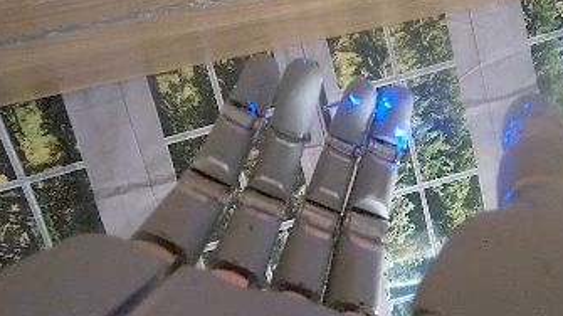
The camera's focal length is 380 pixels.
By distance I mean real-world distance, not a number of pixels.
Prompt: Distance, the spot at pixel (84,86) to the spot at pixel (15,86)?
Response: About 9.3 cm.

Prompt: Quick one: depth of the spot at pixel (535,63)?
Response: 67.0 cm or so.

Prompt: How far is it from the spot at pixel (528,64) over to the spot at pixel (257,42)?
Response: It's about 50.8 cm.

